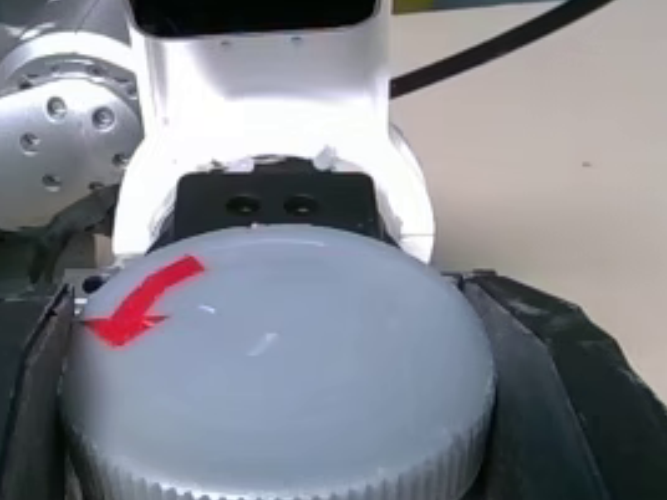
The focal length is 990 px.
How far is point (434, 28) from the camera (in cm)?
64.9
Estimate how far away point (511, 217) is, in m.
0.453
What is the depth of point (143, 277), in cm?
13.2
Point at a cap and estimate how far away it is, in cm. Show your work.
Location: (279, 369)
Edge pixels: (66, 372), (489, 419)
Size in the image = √((489 - 66)² + (419 - 372)²) = 426 px
Physical size ≈ 4.9 cm
Depth = focal length × physical size / size in the image = 990 × 4.9 / 426 = 11.4 cm
